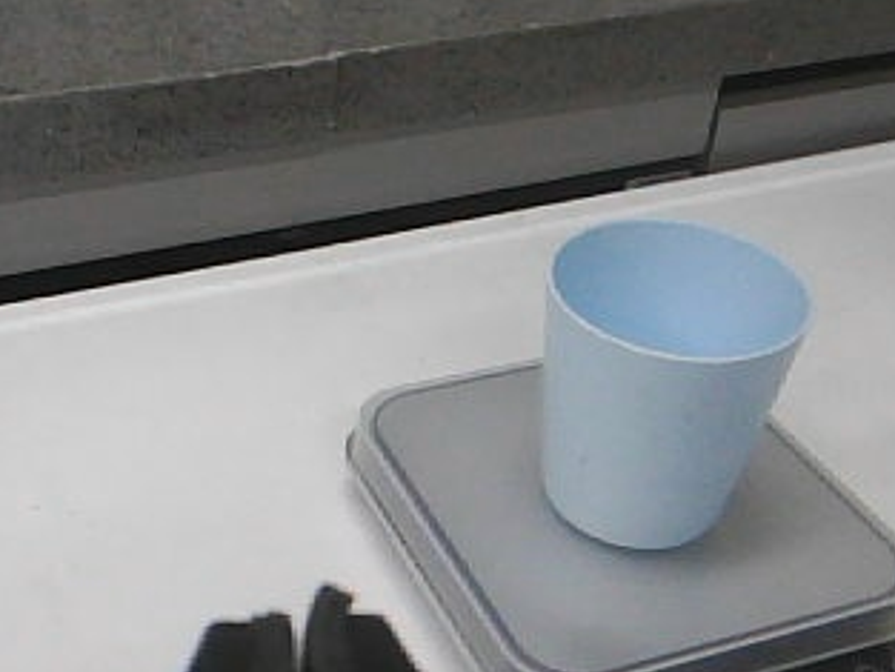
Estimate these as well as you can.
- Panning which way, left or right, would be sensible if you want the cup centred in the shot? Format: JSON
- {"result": "right"}
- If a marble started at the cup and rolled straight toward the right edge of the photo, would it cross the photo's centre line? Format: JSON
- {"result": "no"}
